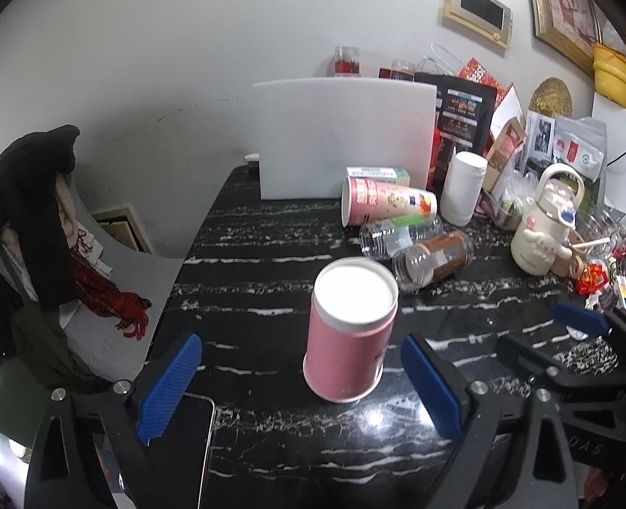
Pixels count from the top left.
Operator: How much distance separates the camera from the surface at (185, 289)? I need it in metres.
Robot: 0.359 m
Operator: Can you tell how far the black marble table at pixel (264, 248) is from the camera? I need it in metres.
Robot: 0.423 m
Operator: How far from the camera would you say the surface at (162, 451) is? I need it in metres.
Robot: 0.179 m
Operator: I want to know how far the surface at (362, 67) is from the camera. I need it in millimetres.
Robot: 521 mm
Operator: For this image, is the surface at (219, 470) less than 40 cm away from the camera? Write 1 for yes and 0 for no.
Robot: 1
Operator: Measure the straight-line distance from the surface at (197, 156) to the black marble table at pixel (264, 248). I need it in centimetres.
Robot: 46.4 cm
